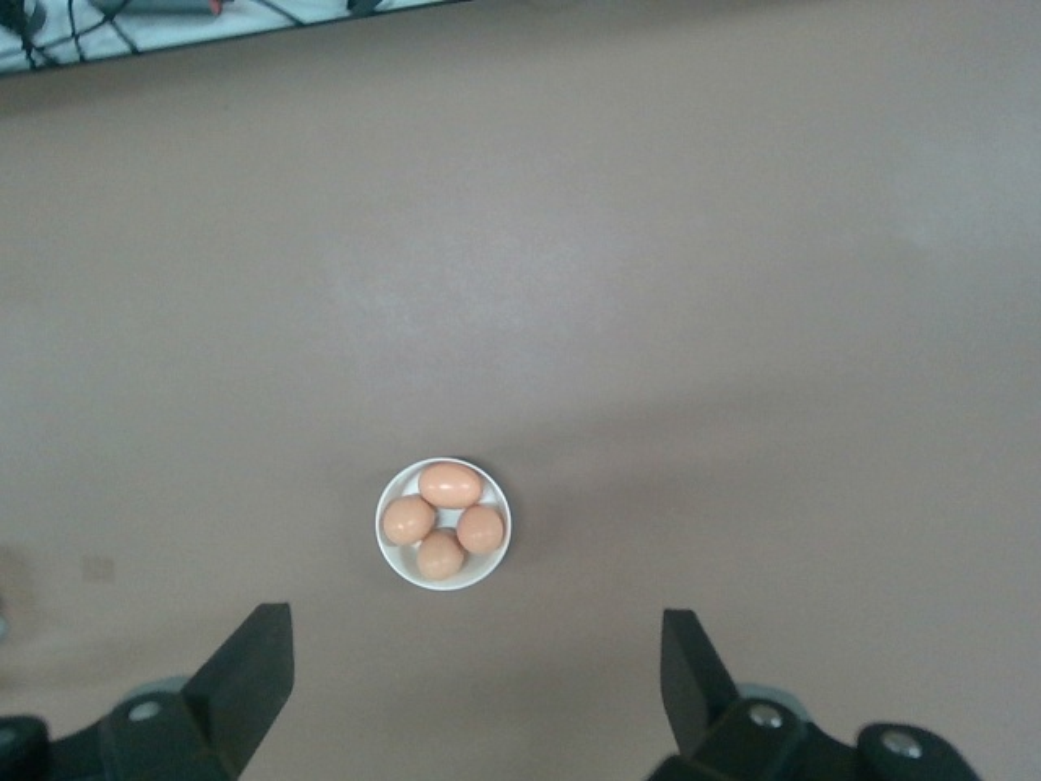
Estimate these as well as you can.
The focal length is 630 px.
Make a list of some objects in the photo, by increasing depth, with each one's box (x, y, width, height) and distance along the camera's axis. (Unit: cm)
brown egg: [416, 530, 49, 51]; 55.0 cm
brown egg: [382, 495, 54, 50]; 55.1 cm
brown egg: [457, 504, 47, 51]; 55.1 cm
brown egg: [420, 462, 63, 47]; 55.2 cm
white bowl: [376, 457, 136, 134]; 56.5 cm

